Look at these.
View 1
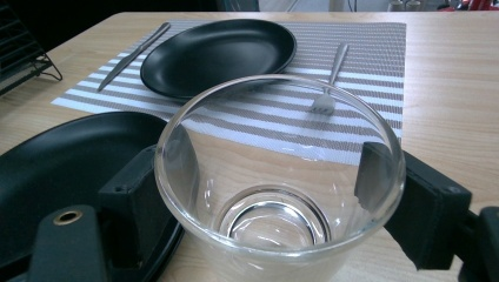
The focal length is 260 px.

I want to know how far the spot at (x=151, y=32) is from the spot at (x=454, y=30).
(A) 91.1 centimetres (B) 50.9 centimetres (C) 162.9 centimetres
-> B
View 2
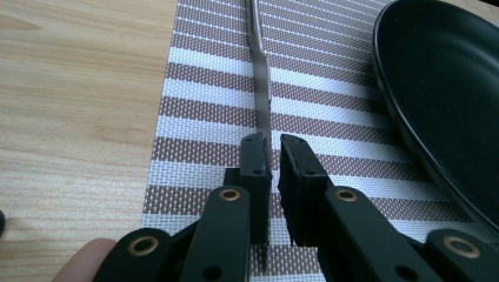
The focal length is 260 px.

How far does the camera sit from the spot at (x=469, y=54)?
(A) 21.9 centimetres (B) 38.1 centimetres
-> A
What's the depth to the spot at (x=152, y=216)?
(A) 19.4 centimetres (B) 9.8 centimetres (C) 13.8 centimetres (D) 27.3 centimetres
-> B
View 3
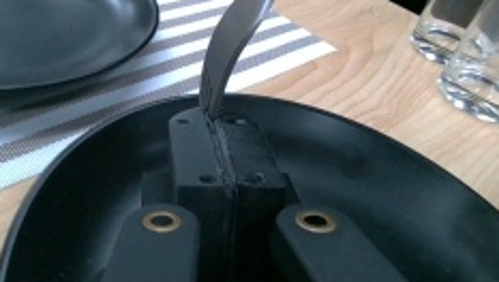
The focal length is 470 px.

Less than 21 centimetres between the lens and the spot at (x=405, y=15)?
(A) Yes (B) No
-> B
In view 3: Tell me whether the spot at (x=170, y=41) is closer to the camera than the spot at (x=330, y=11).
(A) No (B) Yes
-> B
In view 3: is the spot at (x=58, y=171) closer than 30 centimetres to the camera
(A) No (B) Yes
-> B
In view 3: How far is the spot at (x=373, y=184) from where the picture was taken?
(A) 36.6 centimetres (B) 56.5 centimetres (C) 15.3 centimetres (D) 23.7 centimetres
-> D
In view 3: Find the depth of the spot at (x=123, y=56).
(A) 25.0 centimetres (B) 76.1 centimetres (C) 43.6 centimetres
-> A
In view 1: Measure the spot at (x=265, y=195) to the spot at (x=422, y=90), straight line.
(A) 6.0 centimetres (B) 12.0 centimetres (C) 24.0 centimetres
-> C
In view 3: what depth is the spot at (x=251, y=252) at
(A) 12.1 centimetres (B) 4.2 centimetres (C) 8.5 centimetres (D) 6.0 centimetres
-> C
